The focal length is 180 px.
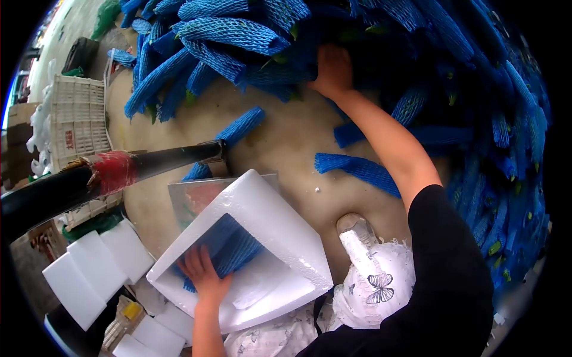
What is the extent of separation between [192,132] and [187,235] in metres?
0.323

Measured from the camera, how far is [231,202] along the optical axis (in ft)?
0.750

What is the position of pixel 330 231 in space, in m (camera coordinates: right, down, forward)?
(0.146, 0.163, 0.480)

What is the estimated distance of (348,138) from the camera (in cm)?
42.6

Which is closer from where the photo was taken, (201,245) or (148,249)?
(201,245)

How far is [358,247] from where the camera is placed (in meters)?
0.249

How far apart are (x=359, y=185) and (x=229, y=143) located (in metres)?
0.344

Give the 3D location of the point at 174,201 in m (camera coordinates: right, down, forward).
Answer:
(-0.275, 0.078, 0.426)

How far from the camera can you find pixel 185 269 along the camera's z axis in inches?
12.38

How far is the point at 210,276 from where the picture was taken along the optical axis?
1.042 ft

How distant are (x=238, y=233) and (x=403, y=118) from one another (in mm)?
392

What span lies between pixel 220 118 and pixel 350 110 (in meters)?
0.325

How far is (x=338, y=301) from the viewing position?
21.3cm

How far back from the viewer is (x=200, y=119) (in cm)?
45.8

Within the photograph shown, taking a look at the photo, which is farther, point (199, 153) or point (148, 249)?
point (148, 249)

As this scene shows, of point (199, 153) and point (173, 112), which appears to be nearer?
point (199, 153)

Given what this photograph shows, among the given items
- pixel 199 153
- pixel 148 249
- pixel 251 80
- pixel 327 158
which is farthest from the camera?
pixel 148 249

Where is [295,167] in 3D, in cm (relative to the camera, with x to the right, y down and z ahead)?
(4.2, -1.3, 45.8)

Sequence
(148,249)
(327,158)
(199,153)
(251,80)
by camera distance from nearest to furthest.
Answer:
(199,153)
(251,80)
(327,158)
(148,249)

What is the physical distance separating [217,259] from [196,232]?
11.9cm

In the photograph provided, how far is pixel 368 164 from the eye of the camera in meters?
0.418

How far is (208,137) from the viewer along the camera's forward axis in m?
0.467

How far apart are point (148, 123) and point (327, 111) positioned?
0.535 m
